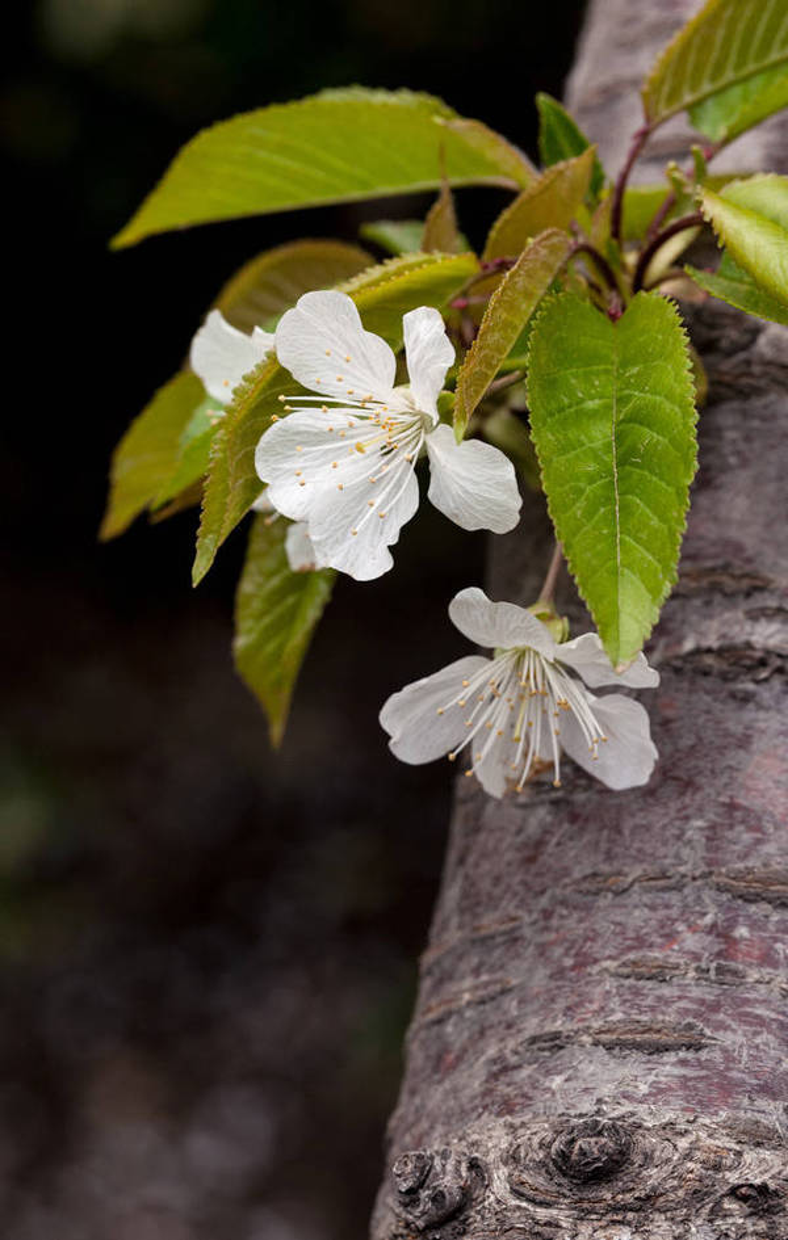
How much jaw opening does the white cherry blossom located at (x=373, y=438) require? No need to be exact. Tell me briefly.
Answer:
It measures about 3 centimetres.
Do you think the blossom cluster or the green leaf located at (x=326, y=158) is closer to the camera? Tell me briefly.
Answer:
Should be the blossom cluster.
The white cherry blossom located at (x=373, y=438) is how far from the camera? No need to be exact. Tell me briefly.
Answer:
22 centimetres.
